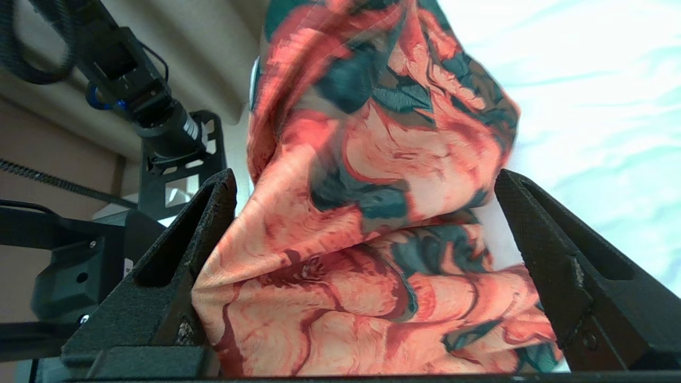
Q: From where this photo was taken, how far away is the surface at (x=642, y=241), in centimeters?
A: The surface at (x=642, y=241) has a depth from the camera of 33.4 cm.
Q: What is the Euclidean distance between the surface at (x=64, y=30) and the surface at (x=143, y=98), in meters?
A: The segment joining the surface at (x=64, y=30) and the surface at (x=143, y=98) has a length of 0.123 m.
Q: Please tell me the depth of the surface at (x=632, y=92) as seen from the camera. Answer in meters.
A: Along the camera's viewing axis, the surface at (x=632, y=92) is 0.397 m out.
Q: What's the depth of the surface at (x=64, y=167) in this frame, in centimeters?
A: Measured from the camera, the surface at (x=64, y=167) is 149.7 cm away.
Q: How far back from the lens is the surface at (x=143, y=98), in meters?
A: Seen from the camera, the surface at (x=143, y=98) lies at a depth of 0.504 m.
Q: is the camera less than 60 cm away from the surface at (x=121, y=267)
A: yep
